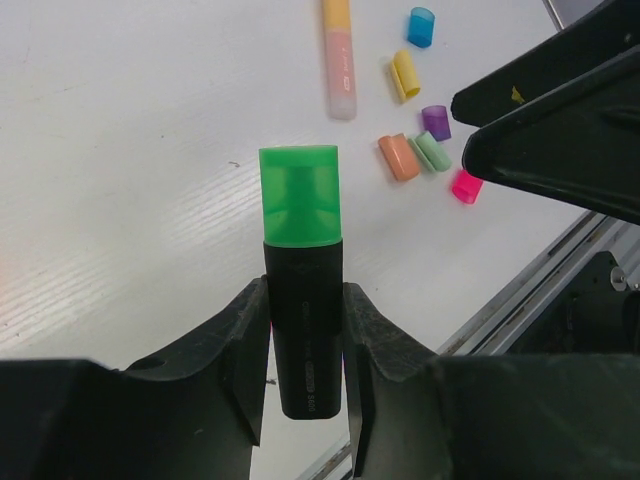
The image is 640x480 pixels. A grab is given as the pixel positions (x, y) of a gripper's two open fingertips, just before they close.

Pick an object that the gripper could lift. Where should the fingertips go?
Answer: [[376, 119], [416, 197]]

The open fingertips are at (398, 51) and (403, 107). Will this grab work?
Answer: Yes

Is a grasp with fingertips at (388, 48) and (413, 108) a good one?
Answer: Yes

